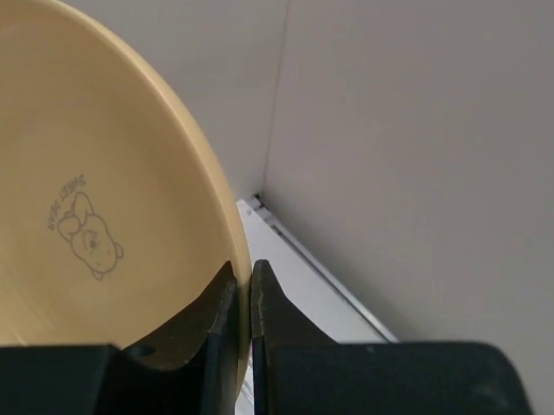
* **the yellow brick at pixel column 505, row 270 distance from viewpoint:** No yellow brick in view.
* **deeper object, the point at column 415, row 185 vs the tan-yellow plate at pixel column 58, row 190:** The point at column 415, row 185.
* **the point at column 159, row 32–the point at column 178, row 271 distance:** 346mm.
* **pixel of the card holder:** Not in view.
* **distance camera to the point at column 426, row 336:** 613mm.
